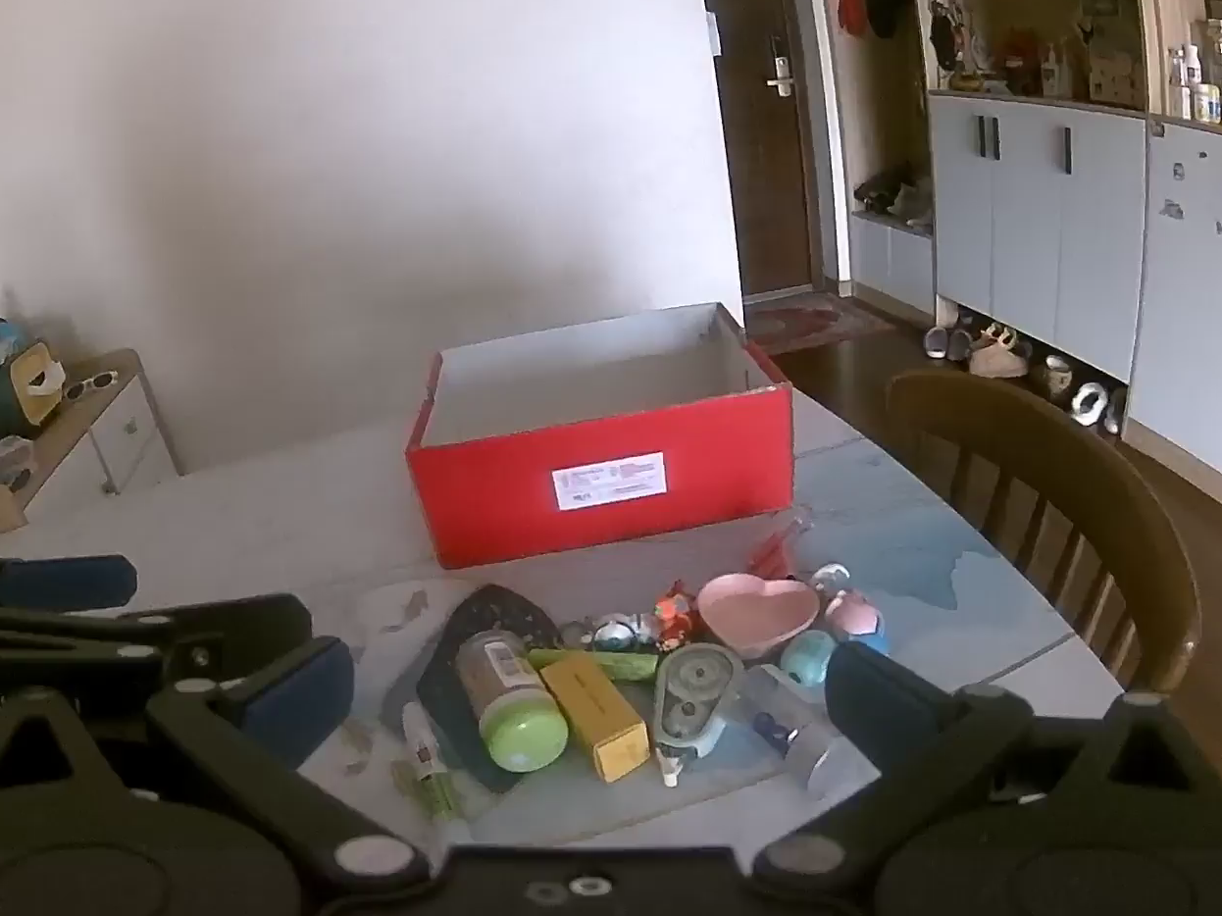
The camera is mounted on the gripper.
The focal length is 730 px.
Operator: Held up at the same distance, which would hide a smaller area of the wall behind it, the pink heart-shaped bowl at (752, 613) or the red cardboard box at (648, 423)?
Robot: The pink heart-shaped bowl.
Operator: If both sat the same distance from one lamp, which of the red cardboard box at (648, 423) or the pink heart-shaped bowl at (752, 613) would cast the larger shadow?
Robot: The red cardboard box.
